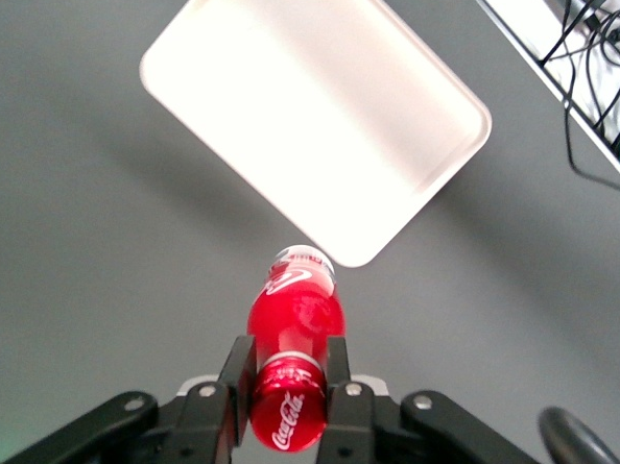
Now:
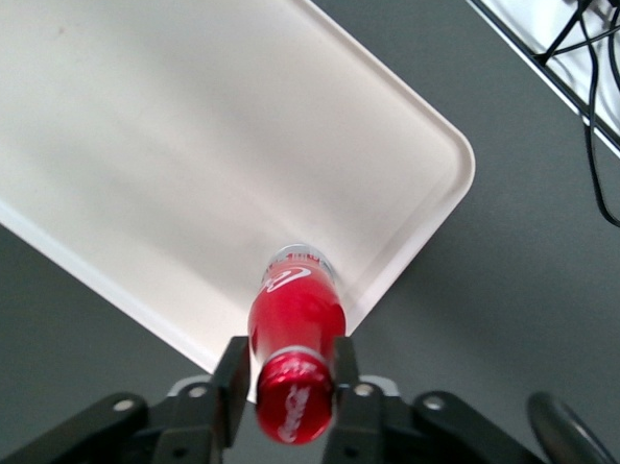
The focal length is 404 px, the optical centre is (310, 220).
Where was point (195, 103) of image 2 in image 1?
[323, 79]
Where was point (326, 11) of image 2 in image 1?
[406, 26]
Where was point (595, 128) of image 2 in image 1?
[571, 110]
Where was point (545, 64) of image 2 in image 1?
[542, 66]
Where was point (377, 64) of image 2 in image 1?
[435, 61]
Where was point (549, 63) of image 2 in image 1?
[545, 66]
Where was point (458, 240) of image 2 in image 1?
[475, 175]
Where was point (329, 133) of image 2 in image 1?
[401, 102]
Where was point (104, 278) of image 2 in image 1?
[260, 181]
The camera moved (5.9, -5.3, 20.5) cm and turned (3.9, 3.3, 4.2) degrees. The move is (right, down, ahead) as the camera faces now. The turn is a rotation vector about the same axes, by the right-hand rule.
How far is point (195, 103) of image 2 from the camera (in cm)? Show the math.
Match in image 1: (323, 79)
Lens distortion: small
With the camera's turn undone = (323, 79) rotated by (-3.9, -3.3, -4.2) degrees = (291, 109)
Parallax in x = 291 - 195 = 96 px
Pixels from centre = 291 - 310 = -19 px
Depth = (focal length * move right - pixels from centre * move ahead) / parallax = (404 * 5.9 - (-19) * 20.5) / 96 = (2383.6 - (-389.5)) / 96 = 2773.1 / 96 = 28.9 cm
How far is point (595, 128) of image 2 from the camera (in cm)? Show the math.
Match in image 1: (571, 110)
Lens distortion: small
With the camera's turn undone = (571, 110) rotated by (-3.9, -3.3, -4.2) degrees = (528, 125)
Parallax in x = 528 - 595 = -67 px
Pixels from centre = 528 - 310 = 218 px
Depth = (focal length * move right - pixels from centre * move ahead) / parallax = (404 * 5.9 - 218 * 20.5) / (-67) = (2383.6 - 4469) / (-67) = -2085.4 / (-67) = 31.1 cm
